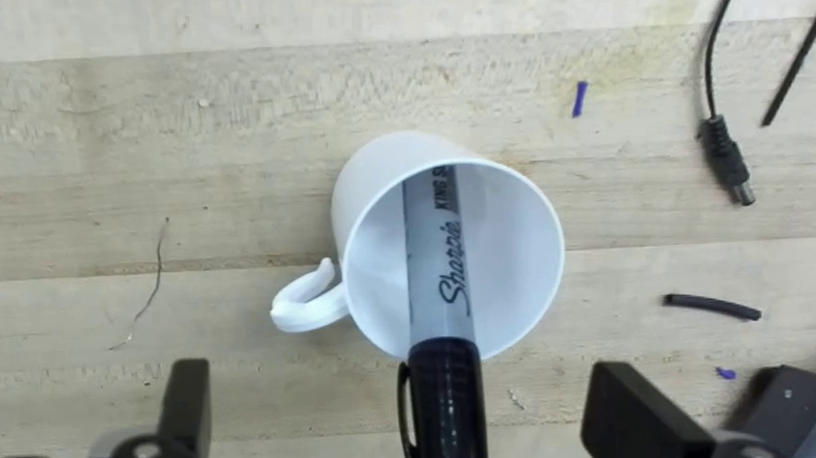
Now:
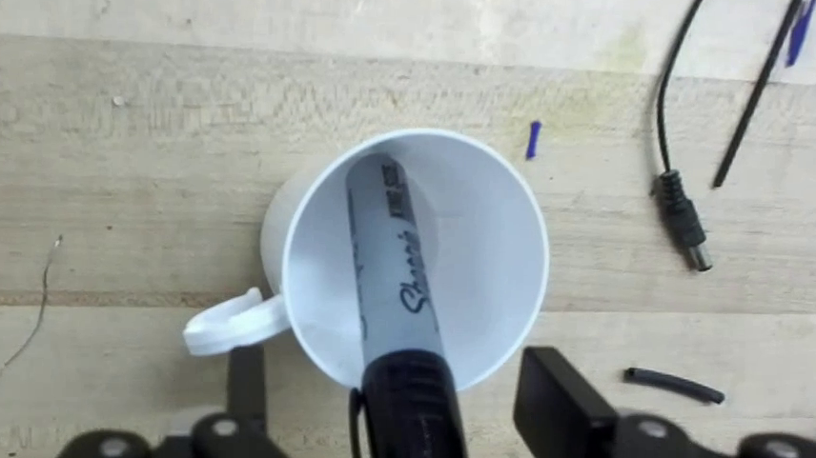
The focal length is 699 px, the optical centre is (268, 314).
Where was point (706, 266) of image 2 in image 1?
[750, 201]
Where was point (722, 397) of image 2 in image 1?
[759, 314]
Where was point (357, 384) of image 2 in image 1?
[405, 358]
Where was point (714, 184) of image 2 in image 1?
[764, 122]
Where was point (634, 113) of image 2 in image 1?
[683, 63]
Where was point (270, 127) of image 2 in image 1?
[334, 111]
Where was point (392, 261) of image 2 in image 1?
[434, 253]
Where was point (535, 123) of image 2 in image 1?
[581, 82]
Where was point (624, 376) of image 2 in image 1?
[664, 301]
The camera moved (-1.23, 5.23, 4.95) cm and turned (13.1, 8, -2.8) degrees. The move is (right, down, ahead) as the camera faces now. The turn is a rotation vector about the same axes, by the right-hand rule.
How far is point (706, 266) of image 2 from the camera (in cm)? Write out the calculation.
Match in image 1: (750, 201)
Lens distortion: small
Corrected for the turn = (750, 201) rotated by (-13.1, -8, 2.8) degrees = (616, 384)
Disparity in y = 384 - 266 = 118 px
Pixels from centre = 384 - 314 = 70 px
Depth = (focal length · move down - pixels from centre · move ahead) / disparity = (699 · 5.23 - 70 · 4.95) / 118 = (3655.77 - 346.5) / 118 = 3309.27 / 118 = 28.0 cm
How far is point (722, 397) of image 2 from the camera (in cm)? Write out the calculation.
Match in image 1: (759, 314)
Lens distortion: small
Corrected for the turn = (759, 314) rotated by (-13.1, -8, 2.8) degrees = (632, 491)
Disparity in y = 491 - 397 = 94 px
Pixels from centre = 491 - 314 = 177 px
Depth = (focal length · move down - pixels from centre · move ahead) / disparity = (699 · 5.23 - 177 · 4.95) / 94 = (3655.77 - 876.15) / 94 = 2779.62 / 94 = 29.6 cm
